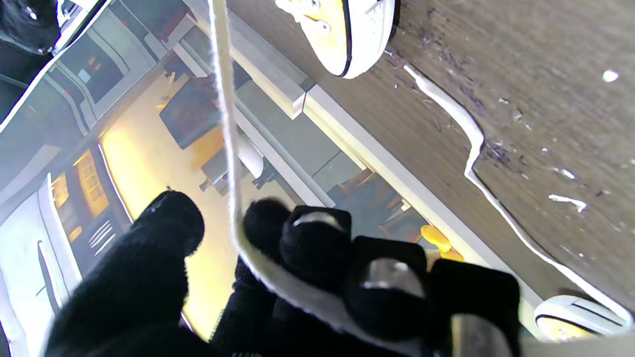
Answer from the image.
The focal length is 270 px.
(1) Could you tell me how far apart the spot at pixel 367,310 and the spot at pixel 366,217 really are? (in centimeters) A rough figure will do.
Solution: about 44 cm
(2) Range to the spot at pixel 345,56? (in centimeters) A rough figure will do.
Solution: about 19 cm
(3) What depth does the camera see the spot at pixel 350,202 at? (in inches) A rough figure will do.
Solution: about 20 in
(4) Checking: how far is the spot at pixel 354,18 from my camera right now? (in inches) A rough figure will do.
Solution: about 6 in
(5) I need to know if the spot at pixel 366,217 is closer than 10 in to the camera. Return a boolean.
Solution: false
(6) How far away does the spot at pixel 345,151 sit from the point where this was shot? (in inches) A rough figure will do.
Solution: about 21 in
